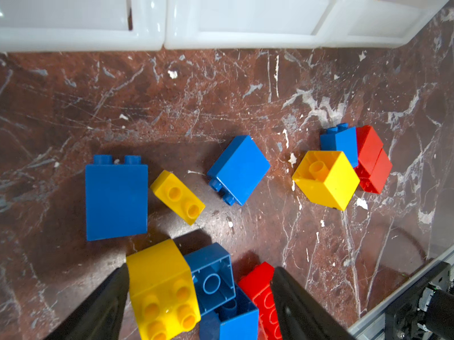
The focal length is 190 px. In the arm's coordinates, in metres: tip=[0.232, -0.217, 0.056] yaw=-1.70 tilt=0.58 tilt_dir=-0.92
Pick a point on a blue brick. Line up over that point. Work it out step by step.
Blue brick: at (209, 261)
Where the gripper would land: (190, 264)
Gap right in the image ≈ 0.018 m
Gap up in the image ≈ -0.009 m
Image right, in the arm's axes = (cos(yaw), sin(yaw)) = (cos(-1.70), sin(-1.70)) = (-0.129, -0.992)
Image up, in the arm's axes = (-sin(yaw), cos(yaw)) = (0.992, -0.129)
Move = gap right × image right + gap up × image up = 0.018 × (-0.129, -0.992) + (-0.009) × (0.992, -0.129) = (-0.011, -0.017) m
Goal = tip + move = (0.232, -0.217) + (-0.011, -0.017) = (0.221, -0.234) m
Distance to move = √((-0.011)² + (-0.017)²) = 0.02025 m
Lined up to begin with (within 0.02 m)? 0.02025 ≥ 0.02, so no
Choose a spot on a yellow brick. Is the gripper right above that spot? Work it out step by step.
Yellow brick: at (161, 288)
Where the gripper would land: (190, 264)
Gap right in the image ≈ -0.017 m
Gap up in the image ≈ -0.005 m
Image right, in the arm's axes = (cos(yaw), sin(yaw)) = (cos(-1.70), sin(-1.70)) = (-0.129, -0.992)
Image up, in the arm's axes = (-sin(yaw), cos(yaw)) = (0.992, -0.129)
Move = gap right × image right + gap up × image up = -0.017 × (-0.129, -0.992) + (-0.005) × (0.992, -0.129) = (-0.003, 0.018) m
Goal = tip + move = (0.232, -0.217) + (-0.003, 0.018) = (0.229, -0.199) m
Distance to move = √((-0.003)² + 0.018²) = 0.018 m
Lined up (within 0.02 m)? 0.018 < 0.02, so yes
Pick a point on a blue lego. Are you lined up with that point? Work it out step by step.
Blue lego: at (116, 183)
Where the gripper would land: (190, 264)
Gap right in the image ≈ -0.036 m
Gap up in the image ≈ 0.042 m
Image right, in the arm's axes = (cos(yaw), sin(yaw)) = (cos(-1.70), sin(-1.70)) = (-0.129, -0.992)
Image up, in the arm's axes = (-sin(yaw), cos(yaw)) = (0.992, -0.129)
Move = gap right × image right + gap up × image up = -0.036 × (-0.129, -0.992) + 0.042 × (0.992, -0.129) = (0.046, 0.030) m
Goal = tip + move = (0.232, -0.217) + (0.046, 0.030) = (0.278, -0.187) m
Distance to move = √(0.046² + 0.030²) = 0.055 m
Lined up (within 0.02 m)? 0.055 ≥ 0.02, so no
